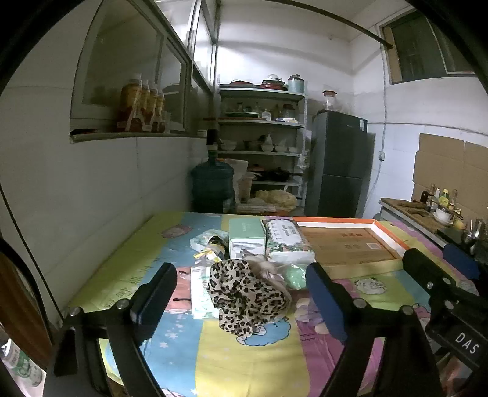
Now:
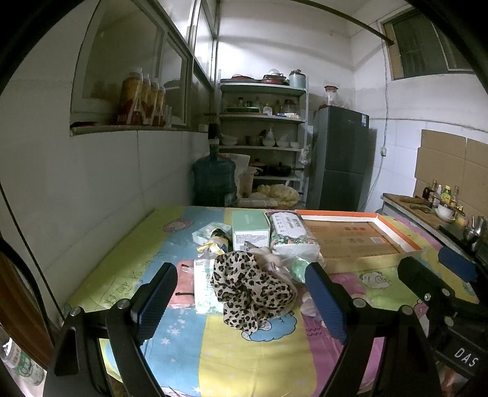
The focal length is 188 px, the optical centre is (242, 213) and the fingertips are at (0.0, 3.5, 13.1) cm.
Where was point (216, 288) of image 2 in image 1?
[212, 294]
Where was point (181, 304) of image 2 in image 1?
[178, 309]
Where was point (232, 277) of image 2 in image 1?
[228, 284]
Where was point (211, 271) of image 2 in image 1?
[208, 278]
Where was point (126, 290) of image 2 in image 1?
[125, 295]
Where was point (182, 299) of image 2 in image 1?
[179, 304]
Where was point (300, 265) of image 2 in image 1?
[295, 272]
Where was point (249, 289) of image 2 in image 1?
[244, 296]
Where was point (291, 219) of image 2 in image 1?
[286, 226]
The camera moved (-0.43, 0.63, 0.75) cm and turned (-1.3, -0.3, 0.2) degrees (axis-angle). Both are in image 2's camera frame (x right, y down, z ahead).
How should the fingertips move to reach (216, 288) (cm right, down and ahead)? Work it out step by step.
Same point in image 1: (212, 294)
Lens distortion: small
Without the rotation = (212, 294) rotated by (1.3, 0.3, -0.2) degrees = (214, 289)
Disparity in x = 214 − 216 = -2 px, too small to triangulate
Estimated depth ≈ 21.7 cm
Right of the camera ≈ -3.2 cm
Down from the camera ≈ 9.2 cm
Offset = (right, down, depth) − fingertips = (-3.2, 9.2, 21.7) − (0.0, 3.5, 13.1) = (-3.2, 5.7, 8.6) cm
Between the fingers? no
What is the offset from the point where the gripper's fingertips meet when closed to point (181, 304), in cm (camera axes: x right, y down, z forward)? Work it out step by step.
Same point in image 1: (178, 309)
Lens distortion: too large to triangulate
Estimated depth ≈ 22.7 cm
Right of the camera ≈ -8.4 cm
Down from the camera ≈ 12.5 cm
Offset = (right, down, depth) − fingertips = (-8.4, 12.5, 22.7) − (0.0, 3.5, 13.1) = (-8.4, 9.0, 9.6) cm
Between the fingers? no
